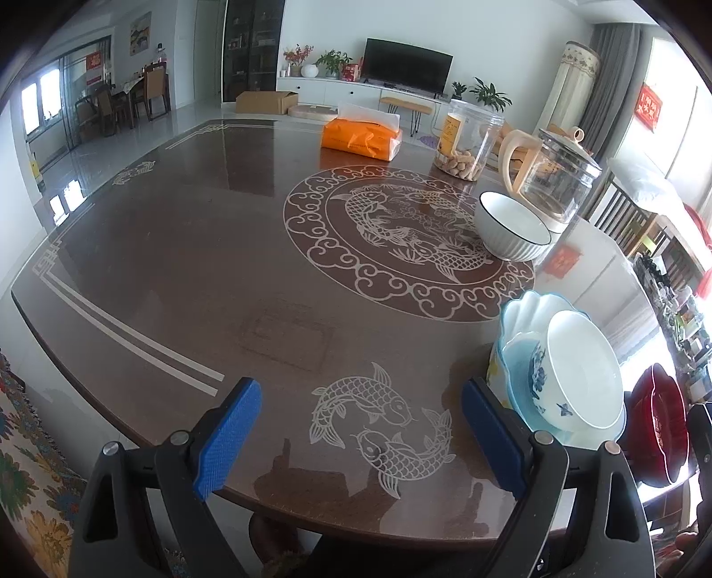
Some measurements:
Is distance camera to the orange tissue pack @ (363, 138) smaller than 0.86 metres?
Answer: yes
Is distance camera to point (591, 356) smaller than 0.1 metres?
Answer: no
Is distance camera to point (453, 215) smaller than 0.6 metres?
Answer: yes
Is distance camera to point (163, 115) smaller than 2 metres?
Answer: no
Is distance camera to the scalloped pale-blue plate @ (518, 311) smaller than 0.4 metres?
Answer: yes
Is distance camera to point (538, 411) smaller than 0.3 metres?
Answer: yes
